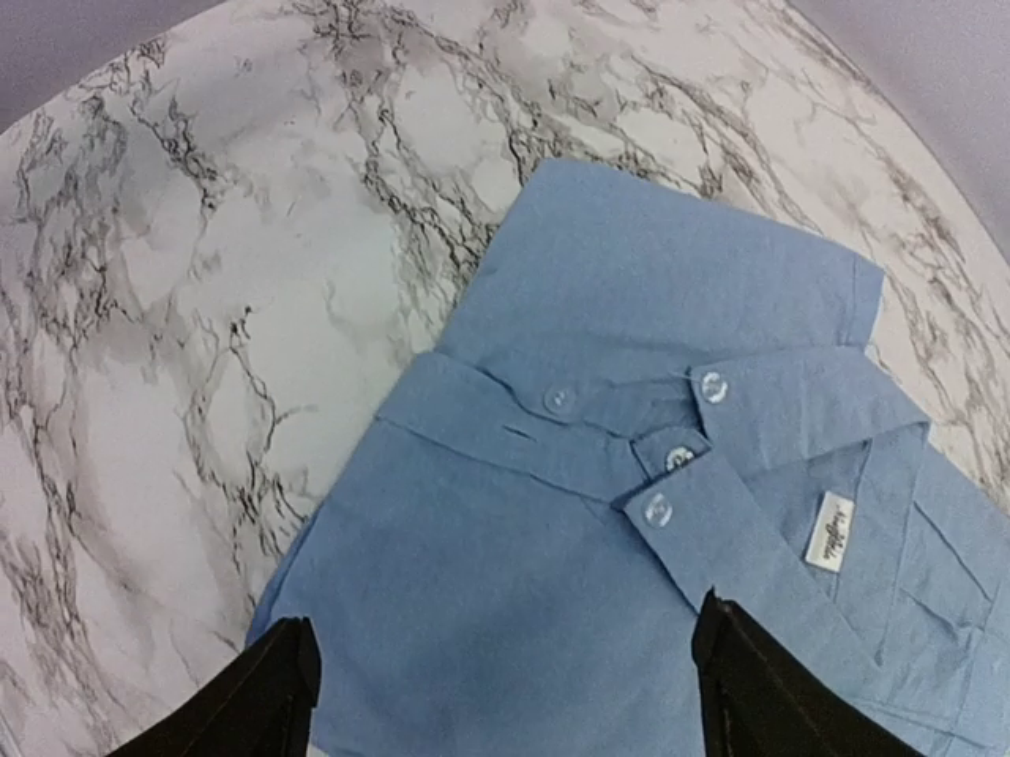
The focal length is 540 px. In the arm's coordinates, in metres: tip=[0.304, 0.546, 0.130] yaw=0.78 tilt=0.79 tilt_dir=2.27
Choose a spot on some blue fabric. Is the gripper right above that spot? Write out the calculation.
Blue fabric: pixel (485, 582)
Going straight down, the gripper lands at: (473, 603)
Offset right in the picture ≈ 0.003 m
Offset up in the picture ≈ 0.008 m
Picture right, in the arm's axes = (cos(yaw), sin(yaw)) = (cos(0.78), sin(0.78)) = (0.711, 0.703)
Picture up, in the arm's axes = (-sin(yaw), cos(yaw)) = (-0.703, 0.711)
Move = offset right * picture right + offset up * picture up = 0.003 * (0.711, 0.703) + 0.008 * (-0.703, 0.711) = (-0.003, 0.008) m
New position = tip + move = (0.304, 0.546) + (-0.003, 0.008) = (0.301, 0.554) m
Distance to move = sqrt((-0.003)^2 + 0.008^2) = 0.009 m
Lined up (within 0.02 m)? 0.009 < 0.02, so yes
